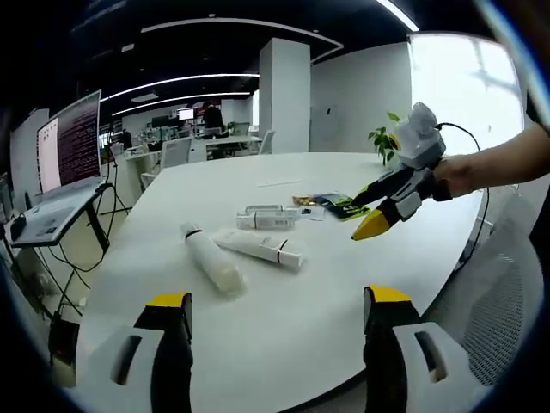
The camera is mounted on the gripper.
**Question:** the camera and the white round table at (284, 301) more than 100 mm apart? (Y/N)
**Answer:** Y

**Question:** The white tube at (260, 249) vs the white bottle at (210, 258): how much deeper into the scene is the first? Answer in a sentence.
**Answer:** The white tube at (260, 249) sits 46 mm further back.

**Question:** Does point (404, 111) appear closer to the camera than point (276, 143) in this picture? (Y/N)
**Answer:** Y

**Question:** What's the depth to point (252, 175)? Answer in a sentence.
**Answer:** It's about 753 mm away.

